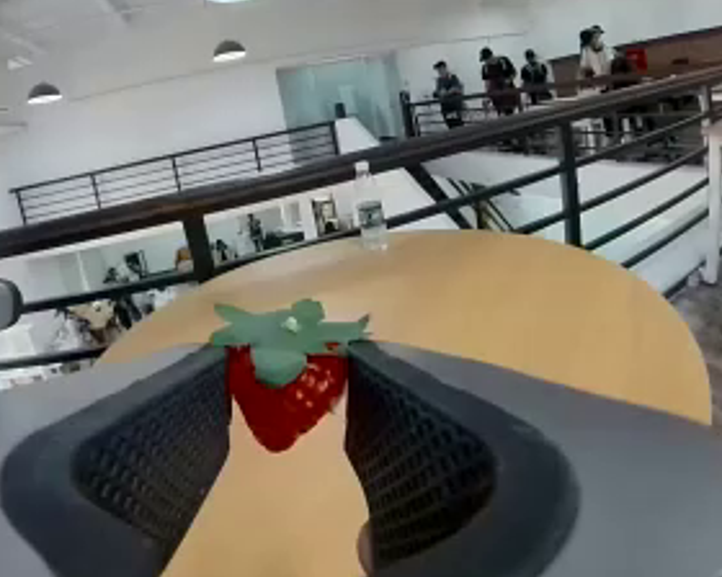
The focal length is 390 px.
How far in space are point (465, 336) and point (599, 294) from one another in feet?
0.819

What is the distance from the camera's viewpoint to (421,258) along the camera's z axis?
0.938 m

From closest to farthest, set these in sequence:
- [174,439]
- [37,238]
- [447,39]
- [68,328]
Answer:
[174,439]
[37,238]
[68,328]
[447,39]

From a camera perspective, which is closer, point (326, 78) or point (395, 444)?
point (395, 444)

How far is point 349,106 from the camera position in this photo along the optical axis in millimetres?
6135

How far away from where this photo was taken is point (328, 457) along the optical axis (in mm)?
482

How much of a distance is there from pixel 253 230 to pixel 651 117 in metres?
5.725

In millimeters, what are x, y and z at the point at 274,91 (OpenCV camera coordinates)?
(-1317, -3023, 5381)

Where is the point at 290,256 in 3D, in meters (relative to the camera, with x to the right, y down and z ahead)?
(-0.198, -0.086, 1.096)

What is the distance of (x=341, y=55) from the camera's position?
17.924 ft

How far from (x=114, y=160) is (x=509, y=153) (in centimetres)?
571.9

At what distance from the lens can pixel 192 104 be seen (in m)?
4.980

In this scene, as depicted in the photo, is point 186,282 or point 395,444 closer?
point 395,444

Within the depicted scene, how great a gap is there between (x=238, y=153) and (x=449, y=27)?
4459 mm

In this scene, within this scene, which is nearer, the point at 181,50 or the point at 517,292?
the point at 517,292

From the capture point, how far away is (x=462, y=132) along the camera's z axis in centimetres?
117.8

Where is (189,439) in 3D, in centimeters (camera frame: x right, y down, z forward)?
(-4.1, 4.1, 9.7)

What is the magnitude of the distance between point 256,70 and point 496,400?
624.2cm

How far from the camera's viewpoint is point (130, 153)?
4930 mm

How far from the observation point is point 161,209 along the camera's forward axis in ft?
3.099

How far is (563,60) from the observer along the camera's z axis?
19.279 ft

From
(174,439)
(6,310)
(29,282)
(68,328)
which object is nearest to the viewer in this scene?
(174,439)

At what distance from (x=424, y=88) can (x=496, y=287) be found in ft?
21.501
